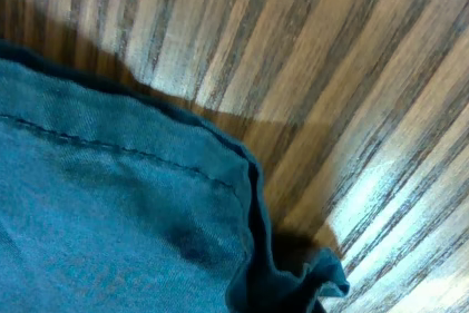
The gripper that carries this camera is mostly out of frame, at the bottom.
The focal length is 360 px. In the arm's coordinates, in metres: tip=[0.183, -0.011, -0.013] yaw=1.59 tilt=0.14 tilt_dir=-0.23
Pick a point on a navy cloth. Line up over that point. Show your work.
Navy cloth: pixel (106, 267)
Going straight down, the gripper lands at: (289, 294)
Offset right in the image ≈ -0.047 m
Offset up in the image ≈ 0.010 m
Image right, in the arm's axes = (cos(yaw), sin(yaw)) = (cos(1.59), sin(1.59)) = (-0.019, 1.000)
Image up, in the arm's axes = (-sin(yaw), cos(yaw)) = (-1.000, -0.019)
Move = offset right × image right + offset up × image up = -0.047 × (-0.019, 1.000) + 0.010 × (-1.000, -0.019) = (-0.009, -0.047) m
New position = tip + move = (0.183, -0.011) + (-0.009, -0.047) = (0.174, -0.058) m
Length of the move = √((-0.009)² + (-0.047)²) = 0.048 m
Lined up already (within 0.02 m)? 0.048 ≥ 0.02, so no
